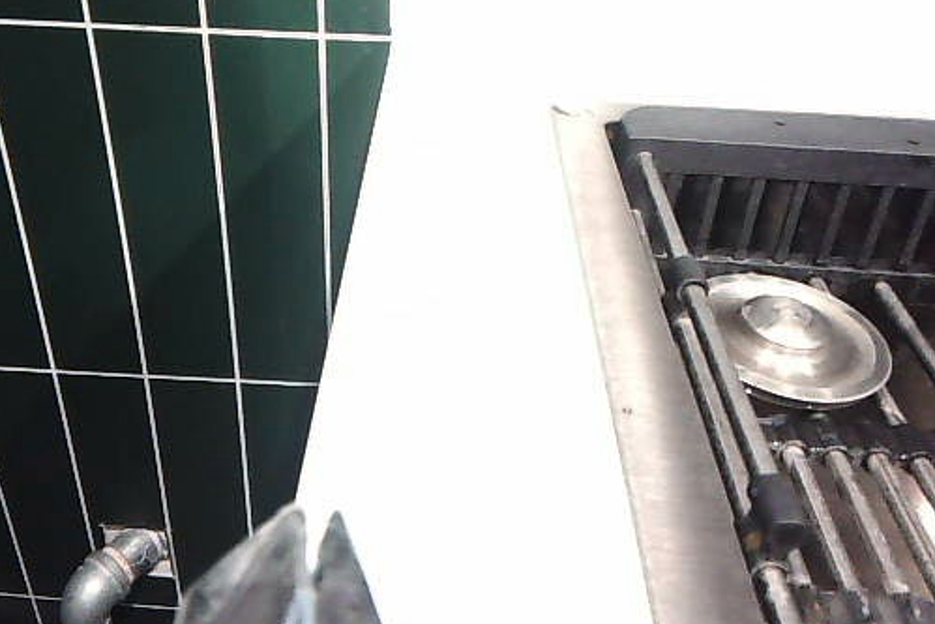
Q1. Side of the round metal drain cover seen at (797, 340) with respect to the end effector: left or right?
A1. right

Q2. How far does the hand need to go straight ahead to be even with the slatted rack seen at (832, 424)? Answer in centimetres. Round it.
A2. 19

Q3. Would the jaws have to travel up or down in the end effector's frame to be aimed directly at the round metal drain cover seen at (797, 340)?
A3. down

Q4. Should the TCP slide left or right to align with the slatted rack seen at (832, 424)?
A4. right

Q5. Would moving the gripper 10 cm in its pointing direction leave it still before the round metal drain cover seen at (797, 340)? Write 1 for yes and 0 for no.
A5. 1

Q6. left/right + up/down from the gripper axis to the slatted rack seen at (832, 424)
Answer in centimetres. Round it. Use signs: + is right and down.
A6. [18, 16]

